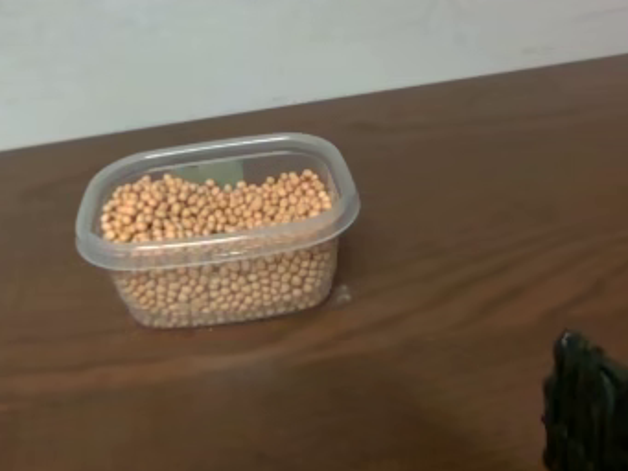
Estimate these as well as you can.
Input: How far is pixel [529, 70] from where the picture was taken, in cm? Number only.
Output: 65.2
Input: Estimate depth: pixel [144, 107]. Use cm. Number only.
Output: 58.9
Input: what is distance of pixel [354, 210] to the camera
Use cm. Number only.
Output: 32.4
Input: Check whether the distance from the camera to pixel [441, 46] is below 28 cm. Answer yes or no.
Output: No
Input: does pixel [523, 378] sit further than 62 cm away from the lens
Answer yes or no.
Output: No
